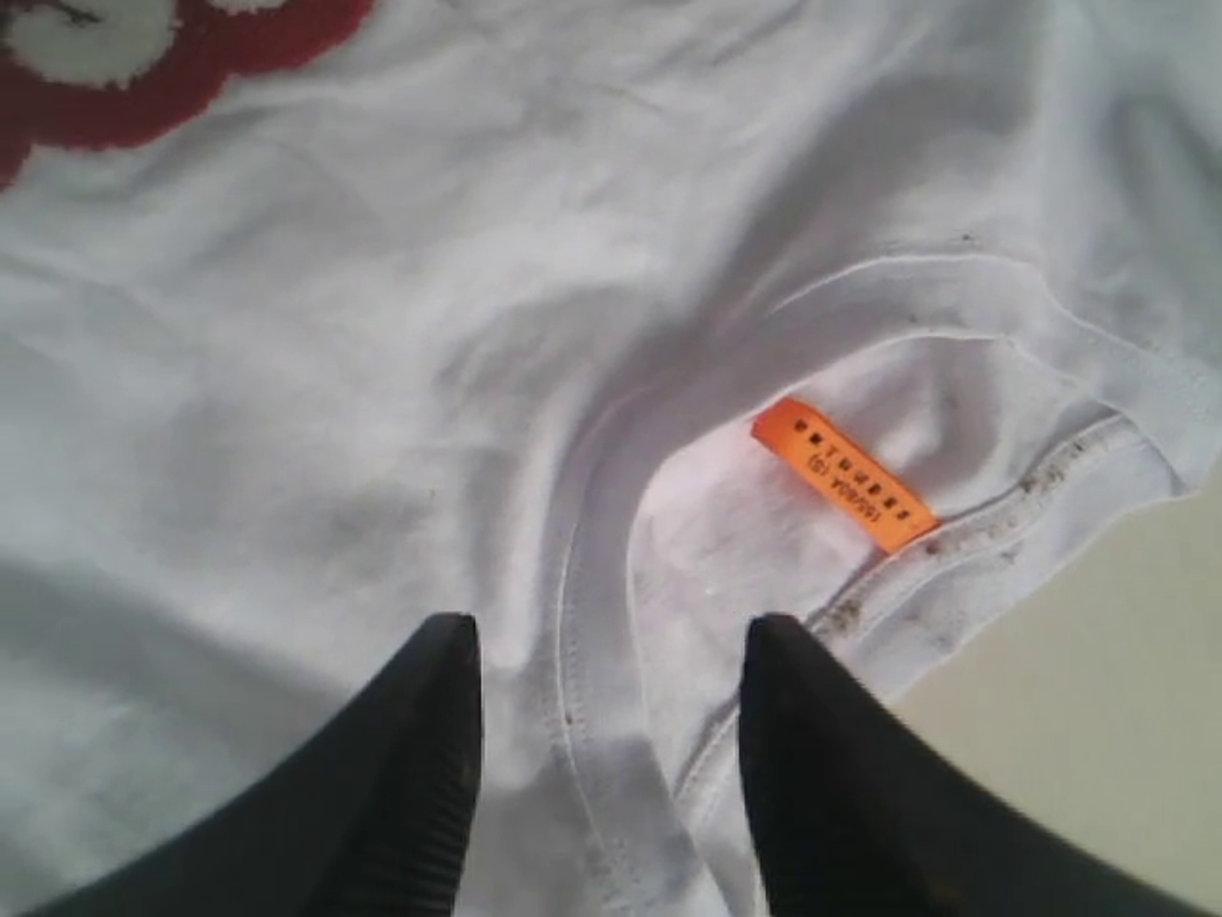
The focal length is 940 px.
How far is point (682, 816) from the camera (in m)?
0.205
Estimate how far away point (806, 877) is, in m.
0.090
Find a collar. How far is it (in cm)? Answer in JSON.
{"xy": [590, 554], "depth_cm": 19.6}
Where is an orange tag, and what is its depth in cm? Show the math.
Location: (839, 474)
Edges: (826, 497), (866, 451)
Apparent size = √((866 − 826)² + (497 − 451)²) = 61 px
Actual size ≈ 1.4 cm
Depth = focal length × actual size / apparent size = 940 × 1.4 / 61 = 21.6 cm
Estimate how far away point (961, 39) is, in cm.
22.0
